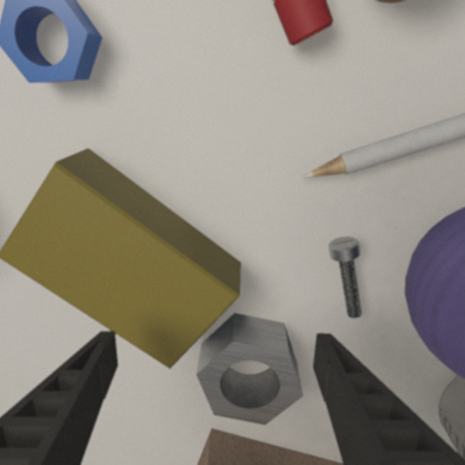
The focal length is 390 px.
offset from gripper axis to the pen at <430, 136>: Right: 72 mm / up: 61 mm.
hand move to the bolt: Right: 48 mm / up: 17 mm / forward: 32 mm.
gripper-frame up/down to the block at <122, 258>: Up: 23 mm.
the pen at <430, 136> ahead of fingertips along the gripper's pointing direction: 33 mm.
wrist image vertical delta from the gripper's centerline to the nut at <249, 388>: Down: 48 mm.
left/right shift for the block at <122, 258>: Left: 31 mm.
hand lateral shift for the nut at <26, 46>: Left: 61 mm.
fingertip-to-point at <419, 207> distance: 94 mm.
